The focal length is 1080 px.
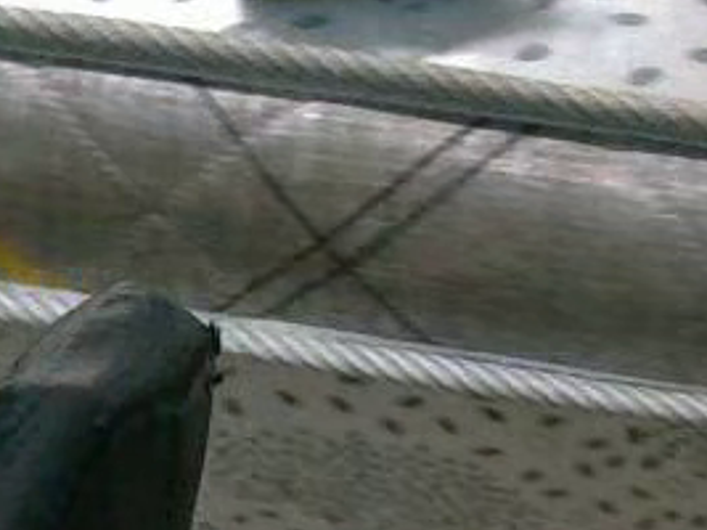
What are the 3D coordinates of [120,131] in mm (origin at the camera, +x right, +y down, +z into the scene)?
(-56, -32, 271)

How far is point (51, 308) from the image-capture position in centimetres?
29.7

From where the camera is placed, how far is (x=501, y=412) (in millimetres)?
291

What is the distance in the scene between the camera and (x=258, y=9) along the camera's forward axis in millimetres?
279

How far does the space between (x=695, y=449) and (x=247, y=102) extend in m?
0.148

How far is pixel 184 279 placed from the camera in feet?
0.933

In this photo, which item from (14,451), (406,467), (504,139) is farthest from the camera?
(406,467)

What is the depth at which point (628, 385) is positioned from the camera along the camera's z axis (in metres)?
0.267

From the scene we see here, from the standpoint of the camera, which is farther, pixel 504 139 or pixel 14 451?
pixel 504 139

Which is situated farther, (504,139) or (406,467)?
(406,467)

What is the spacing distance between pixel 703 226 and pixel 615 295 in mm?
27

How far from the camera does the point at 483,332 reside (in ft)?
0.886

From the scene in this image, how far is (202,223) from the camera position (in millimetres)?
275

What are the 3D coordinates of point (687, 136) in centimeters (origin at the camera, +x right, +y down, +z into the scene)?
(7.8, -3.0, 24.6)

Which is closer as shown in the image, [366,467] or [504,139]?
[504,139]

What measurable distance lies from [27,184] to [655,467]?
0.603ft

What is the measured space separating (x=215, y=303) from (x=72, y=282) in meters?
0.039

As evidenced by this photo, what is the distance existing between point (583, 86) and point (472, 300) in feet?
0.193

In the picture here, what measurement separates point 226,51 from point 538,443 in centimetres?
13.5

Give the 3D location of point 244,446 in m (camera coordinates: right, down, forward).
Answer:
(-0.033, 0.057, 0.335)

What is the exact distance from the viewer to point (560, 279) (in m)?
0.258

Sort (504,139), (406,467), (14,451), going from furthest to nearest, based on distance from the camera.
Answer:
1. (406,467)
2. (504,139)
3. (14,451)

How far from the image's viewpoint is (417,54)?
0.874 feet
